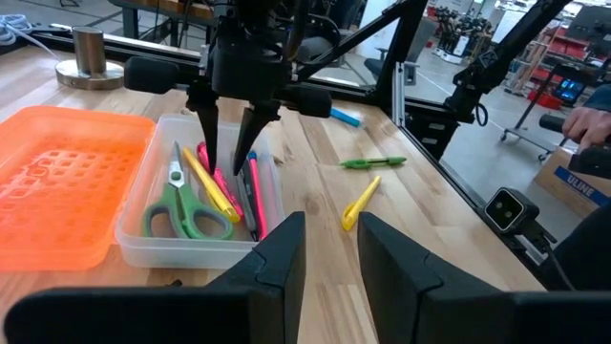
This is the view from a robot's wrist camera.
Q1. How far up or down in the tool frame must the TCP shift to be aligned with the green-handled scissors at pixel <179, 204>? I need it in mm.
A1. 71 down

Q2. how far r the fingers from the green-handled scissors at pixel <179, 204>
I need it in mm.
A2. 228

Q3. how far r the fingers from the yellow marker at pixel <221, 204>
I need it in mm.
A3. 220

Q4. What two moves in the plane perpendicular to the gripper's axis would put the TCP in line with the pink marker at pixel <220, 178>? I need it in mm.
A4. 110 left, then 68 down

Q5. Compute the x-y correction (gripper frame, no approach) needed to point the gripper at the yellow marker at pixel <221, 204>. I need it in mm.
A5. 96 left, then 77 down

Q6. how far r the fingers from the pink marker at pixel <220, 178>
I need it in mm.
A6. 265

